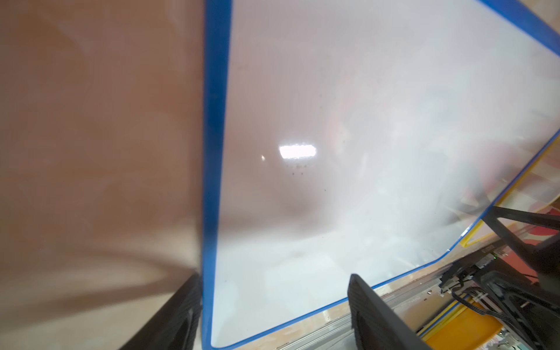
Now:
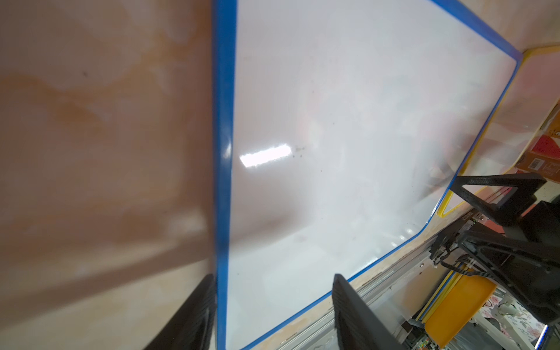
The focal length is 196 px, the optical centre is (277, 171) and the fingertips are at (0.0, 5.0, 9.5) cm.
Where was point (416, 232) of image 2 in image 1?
[433, 259]
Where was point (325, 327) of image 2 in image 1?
[317, 340]
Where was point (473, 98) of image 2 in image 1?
[533, 128]
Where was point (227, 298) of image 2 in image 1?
[213, 296]
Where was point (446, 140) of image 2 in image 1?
[487, 168]
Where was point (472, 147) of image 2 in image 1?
[515, 179]
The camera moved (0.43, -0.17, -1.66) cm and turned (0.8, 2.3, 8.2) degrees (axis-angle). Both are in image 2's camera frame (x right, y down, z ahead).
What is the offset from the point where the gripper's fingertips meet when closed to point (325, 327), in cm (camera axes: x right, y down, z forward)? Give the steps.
Same point in image 1: (317, 340)
Lens distortion: small
Without the rotation = (317, 340) rotated by (-0.8, -2.3, -8.2) degrees = (333, 336)
Shift in y = 336 - 327 = 9 px, too small to triangulate
Depth by eye ≈ 26.5 cm
Right of the camera ≈ 6.5 cm
Down from the camera ≈ 19.8 cm
Offset = (right, down, depth) - fingertips = (6.5, 19.8, 26.5) - (0.0, 5.0, 9.5) = (6.5, 14.8, 17.0) cm
Between the fingers? no
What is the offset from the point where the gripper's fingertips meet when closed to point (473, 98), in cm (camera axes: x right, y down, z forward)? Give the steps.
Same point in image 1: (533, 128)
Lens distortion: small
Without the rotation = (533, 128) rotated by (-0.8, -2.3, -8.2) degrees = (504, 99)
Shift in x = 504 - 473 = 31 px
Pixels from centre = 504 - 277 = 227 px
Depth = (focal length * move right - pixels from centre * move ahead) / shift = (196 * 0.43 - 227 * (-1.66)) / 31 = (84.28 - (-376.82)) / 31 = 461.1 / 31 = 14.9 cm
Right of the camera ≈ 15.0 cm
Down from the camera ≈ -5.2 cm
Offset = (right, down, depth) - fingertips = (15.0, -5.2, 14.9) - (0.0, 5.0, 9.5) = (15.0, -10.2, 5.4) cm
Between the fingers? no
